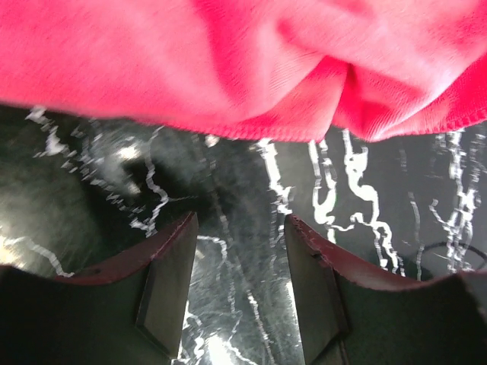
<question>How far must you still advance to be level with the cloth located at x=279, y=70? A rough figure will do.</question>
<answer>0.03 m</answer>
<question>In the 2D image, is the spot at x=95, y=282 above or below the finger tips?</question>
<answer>below</answer>
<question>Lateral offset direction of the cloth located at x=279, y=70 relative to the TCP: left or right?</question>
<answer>right</answer>
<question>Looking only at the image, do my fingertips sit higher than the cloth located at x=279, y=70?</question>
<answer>no</answer>
